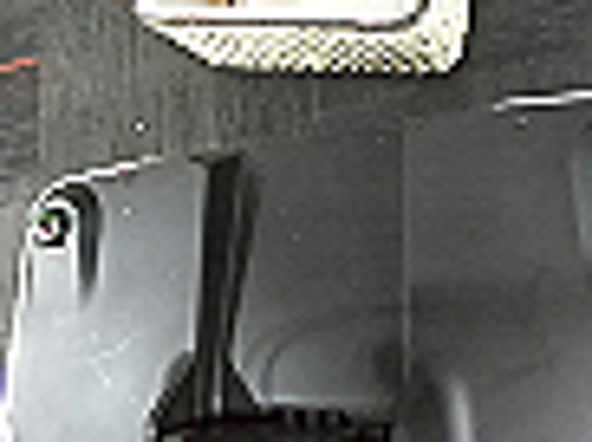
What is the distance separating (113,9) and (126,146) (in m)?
0.23

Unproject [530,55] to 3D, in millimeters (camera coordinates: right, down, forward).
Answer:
(283, -200, 654)

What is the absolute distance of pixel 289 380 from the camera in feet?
1.60

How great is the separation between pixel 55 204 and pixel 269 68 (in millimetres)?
362

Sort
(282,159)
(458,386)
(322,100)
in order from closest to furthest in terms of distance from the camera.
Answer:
(458,386), (282,159), (322,100)

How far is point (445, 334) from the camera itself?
402mm

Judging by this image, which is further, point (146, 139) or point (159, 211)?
point (146, 139)

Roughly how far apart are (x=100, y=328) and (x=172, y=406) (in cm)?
11.3

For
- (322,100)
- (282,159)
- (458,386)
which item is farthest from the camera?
(322,100)

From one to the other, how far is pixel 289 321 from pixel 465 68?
40.1cm

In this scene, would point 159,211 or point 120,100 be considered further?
point 120,100

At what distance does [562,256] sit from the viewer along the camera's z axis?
374mm

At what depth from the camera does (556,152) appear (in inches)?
15.33

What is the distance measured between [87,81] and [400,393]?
78.6cm

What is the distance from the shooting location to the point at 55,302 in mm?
594

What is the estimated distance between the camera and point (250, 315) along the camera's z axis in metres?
0.52

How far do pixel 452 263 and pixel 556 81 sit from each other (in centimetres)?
35.7

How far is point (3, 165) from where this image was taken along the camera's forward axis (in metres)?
1.06

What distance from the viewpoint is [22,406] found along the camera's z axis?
597 mm

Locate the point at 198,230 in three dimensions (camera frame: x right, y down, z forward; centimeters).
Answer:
(-8.7, 0.9, 53.1)

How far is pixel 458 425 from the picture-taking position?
1.258 ft

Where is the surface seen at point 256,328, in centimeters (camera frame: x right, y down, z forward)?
(-3.3, 9.6, 51.6)

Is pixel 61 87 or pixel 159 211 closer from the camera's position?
pixel 159 211
